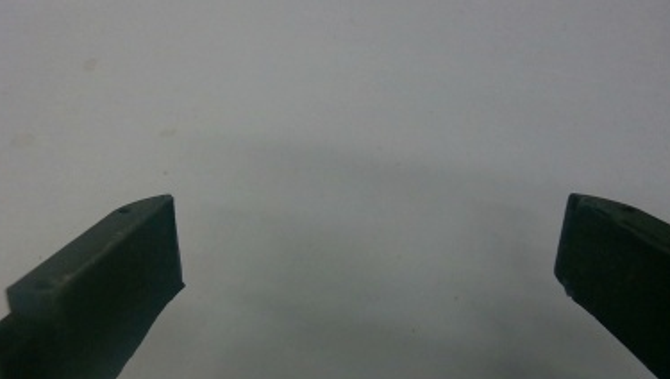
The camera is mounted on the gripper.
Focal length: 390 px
how far apart the spot at pixel (510, 86) and the spot at pixel (522, 227)
In centimeters, please. Use a full sentence.
In the real scene, the spot at pixel (510, 86) and the spot at pixel (522, 227) are separated by 6.1 cm, point to point.
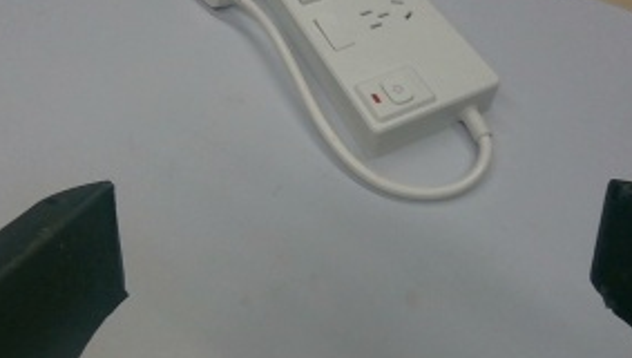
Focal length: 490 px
how far apart the spot at pixel (523, 77) and the spot at pixel (295, 338)
In centimeters, please. Use a full sentence.
In the real scene, the spot at pixel (523, 77) and the spot at pixel (295, 338) are separated by 21.7 cm, point to point.
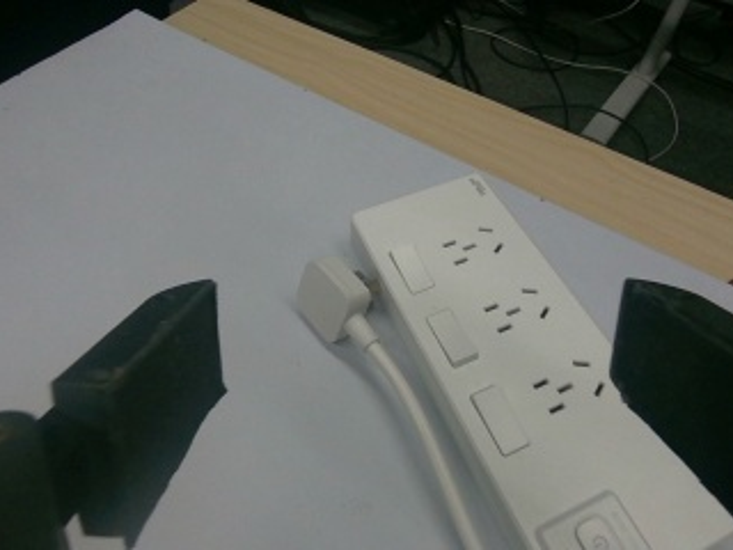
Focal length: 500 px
how far apart the spot at pixel (273, 257) and the spot at pixel (308, 191)
In centimeters, please. Use a full sentence.
In the real scene, the spot at pixel (273, 257) and the spot at pixel (308, 191) are separated by 5.6 cm, point to point.
